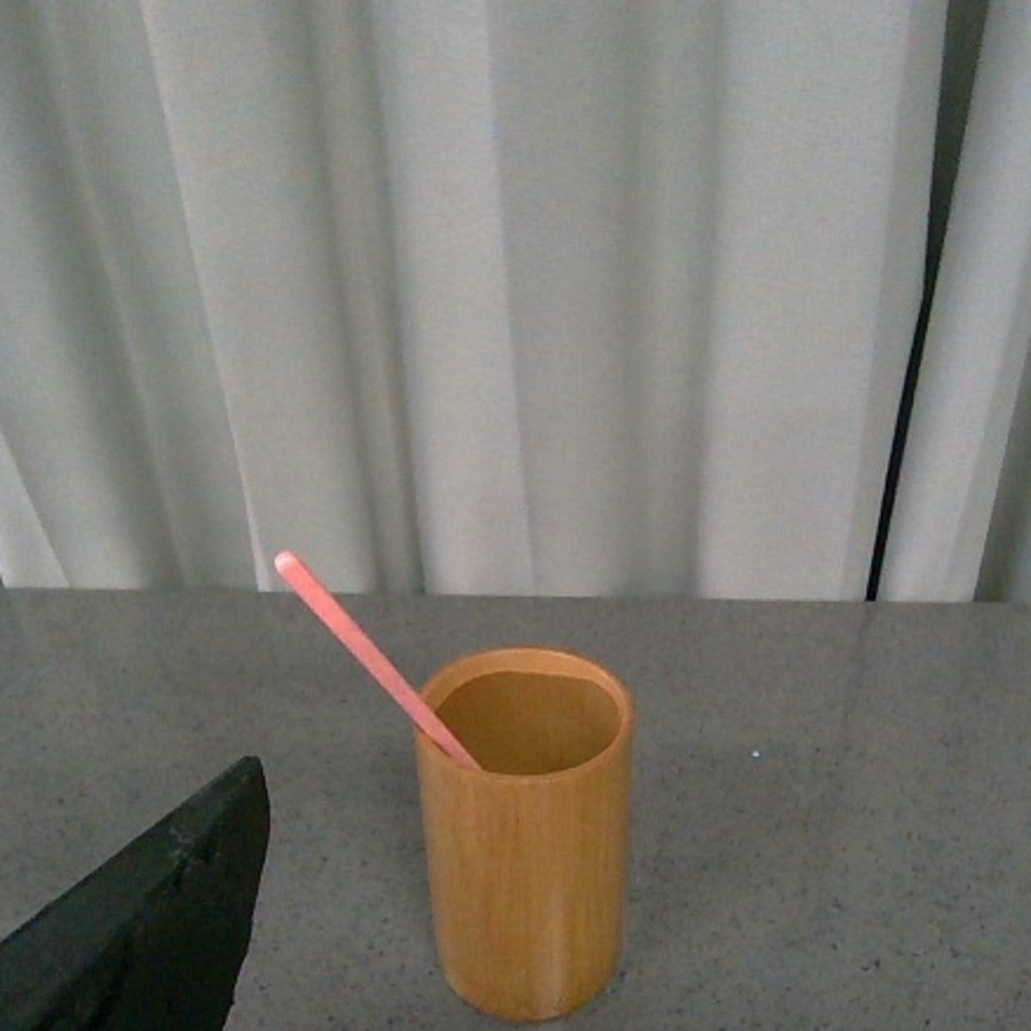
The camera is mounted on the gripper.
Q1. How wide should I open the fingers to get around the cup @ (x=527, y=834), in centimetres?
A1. 7.3

